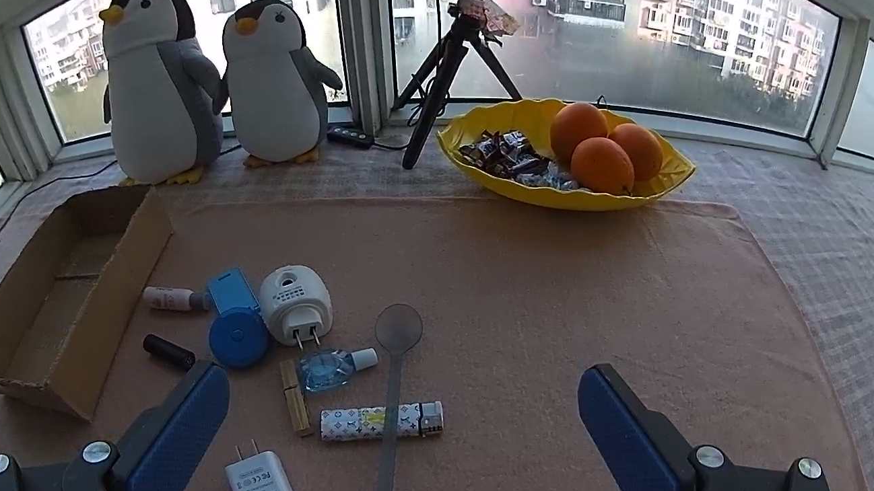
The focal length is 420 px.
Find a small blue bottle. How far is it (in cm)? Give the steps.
Pixel: (323, 370)
Edge pixels: (299, 378), (376, 354)
Apparent size = sqrt((376 - 299)**2 + (378 - 354)**2) = 81 px
True size ~ 5.9 cm
Depth = focal length * true size / apparent size = 420 * 5.9 / 81 = 30.6 cm
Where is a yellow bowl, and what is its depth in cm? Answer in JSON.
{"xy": [528, 116], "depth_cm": 51.2}
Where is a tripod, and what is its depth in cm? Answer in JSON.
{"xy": [465, 30], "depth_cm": 41.6}
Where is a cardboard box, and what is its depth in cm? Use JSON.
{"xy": [72, 264], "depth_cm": 39.1}
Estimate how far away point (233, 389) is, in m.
0.29
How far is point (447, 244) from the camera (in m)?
0.39
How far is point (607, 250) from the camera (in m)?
0.38
